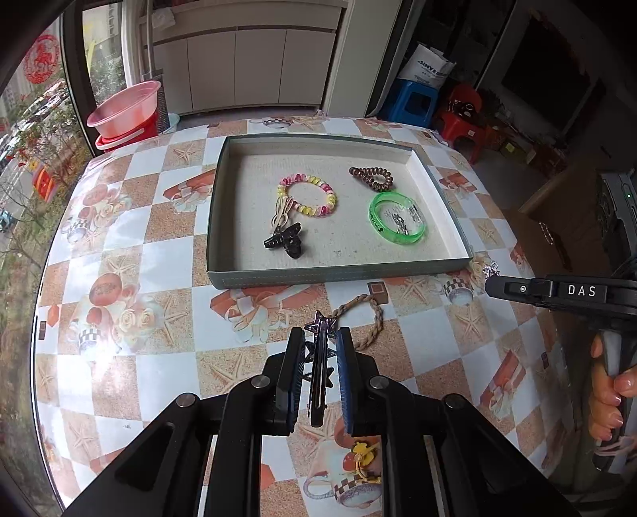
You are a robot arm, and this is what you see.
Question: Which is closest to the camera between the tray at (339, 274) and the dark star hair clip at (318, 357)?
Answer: the dark star hair clip

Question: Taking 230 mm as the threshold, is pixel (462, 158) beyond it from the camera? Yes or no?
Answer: yes

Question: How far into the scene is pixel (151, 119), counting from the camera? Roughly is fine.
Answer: 75 cm

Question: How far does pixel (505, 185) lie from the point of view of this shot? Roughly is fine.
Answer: 159 cm

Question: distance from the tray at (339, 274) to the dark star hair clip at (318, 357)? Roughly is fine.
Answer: 12 cm

